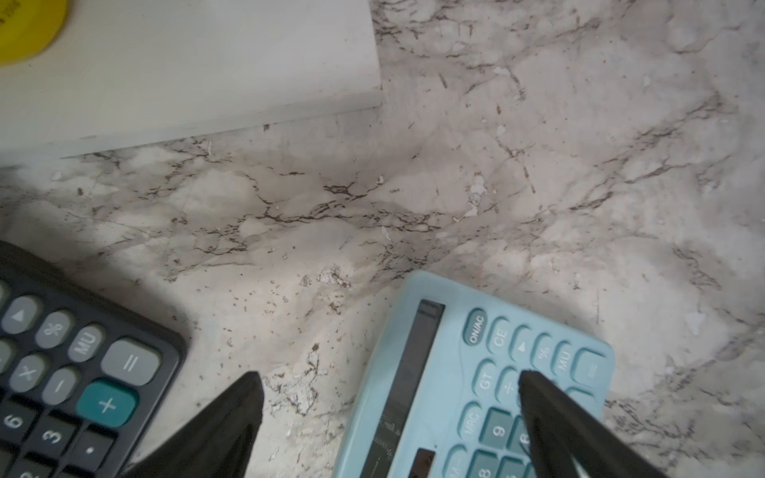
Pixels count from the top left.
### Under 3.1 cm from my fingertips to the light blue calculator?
No

